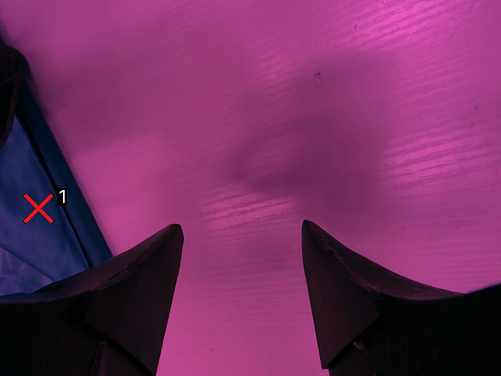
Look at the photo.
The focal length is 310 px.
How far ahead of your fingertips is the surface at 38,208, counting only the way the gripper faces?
5 centimeters.
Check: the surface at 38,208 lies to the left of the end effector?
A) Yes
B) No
A)
